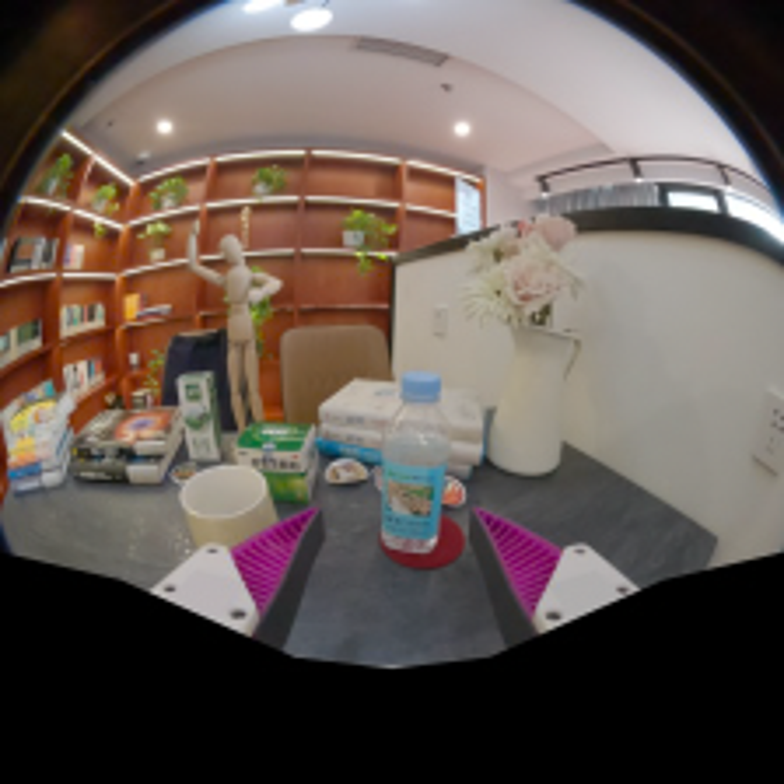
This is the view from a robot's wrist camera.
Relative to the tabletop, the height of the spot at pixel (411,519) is 5.3 cm.
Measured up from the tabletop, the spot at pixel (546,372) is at 15.0 cm.
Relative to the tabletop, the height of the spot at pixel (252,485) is 7.4 cm.
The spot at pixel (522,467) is 1.6 cm above the tabletop.
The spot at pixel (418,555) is 0.0 cm above the tabletop.
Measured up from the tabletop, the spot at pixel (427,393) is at 16.3 cm.
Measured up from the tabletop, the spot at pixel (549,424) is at 7.8 cm.
